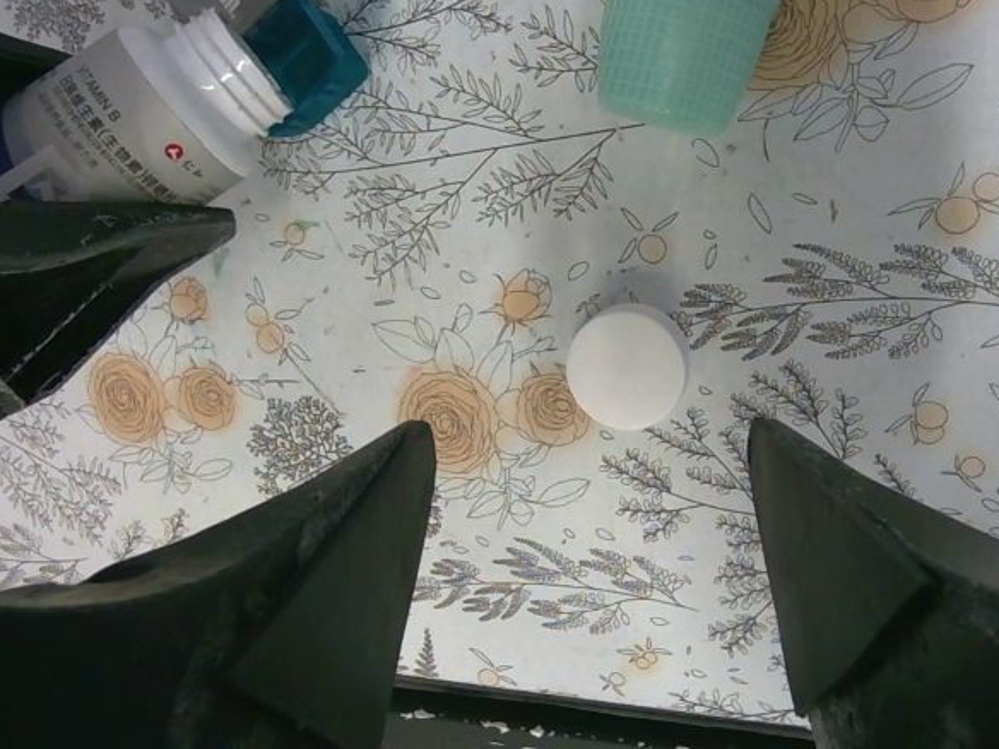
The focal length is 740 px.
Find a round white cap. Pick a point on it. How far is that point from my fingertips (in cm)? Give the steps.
Where the fingertips would meet: at (589, 438), depth ~ 14.9 cm
Round white cap: at (630, 347), depth ~ 23.3 cm
Forward = object depth - fingertip depth = 23.3 - 14.9 = 8.4 cm
Right of the fingertips ~ 1.2 cm
Down from the fingertips ~ -1.8 cm
Total distance = sqrt(forward**2 + right**2 + down**2) = sqrt(8.4**2 + 1.2**2 + (-1.8)**2) = 8.7 cm
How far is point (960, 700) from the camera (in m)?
0.064
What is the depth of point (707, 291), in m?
0.235
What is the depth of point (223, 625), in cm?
6.7
